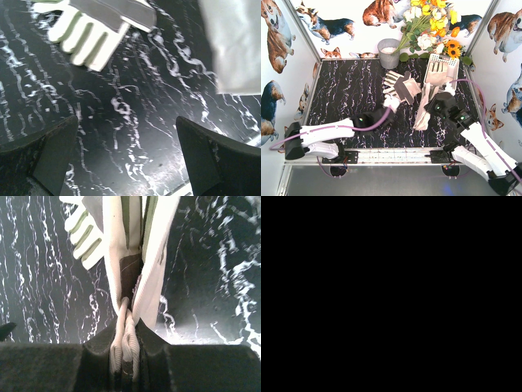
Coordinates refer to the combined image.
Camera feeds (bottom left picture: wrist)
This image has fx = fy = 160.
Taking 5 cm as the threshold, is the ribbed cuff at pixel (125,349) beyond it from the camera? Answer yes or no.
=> Yes
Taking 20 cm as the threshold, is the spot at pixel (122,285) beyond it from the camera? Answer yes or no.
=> No
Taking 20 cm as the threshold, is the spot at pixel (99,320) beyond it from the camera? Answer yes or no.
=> Yes
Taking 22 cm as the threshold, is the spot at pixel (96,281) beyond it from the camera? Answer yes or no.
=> Yes
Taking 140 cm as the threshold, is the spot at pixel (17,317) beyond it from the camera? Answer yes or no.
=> No
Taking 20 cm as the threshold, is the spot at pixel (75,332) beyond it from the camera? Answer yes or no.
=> Yes
